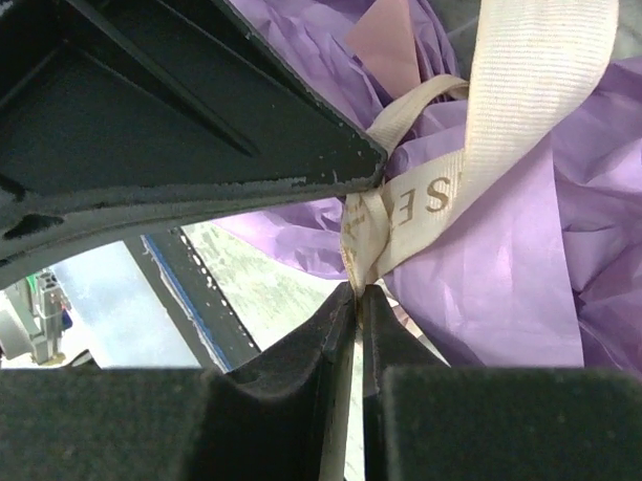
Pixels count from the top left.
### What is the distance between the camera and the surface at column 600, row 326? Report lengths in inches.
4.7in

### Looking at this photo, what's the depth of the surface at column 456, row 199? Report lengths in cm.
10.2cm

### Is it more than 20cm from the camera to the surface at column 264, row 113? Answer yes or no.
no

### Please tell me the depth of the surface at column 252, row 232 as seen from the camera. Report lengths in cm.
17.9cm

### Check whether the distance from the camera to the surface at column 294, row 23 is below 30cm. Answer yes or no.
yes

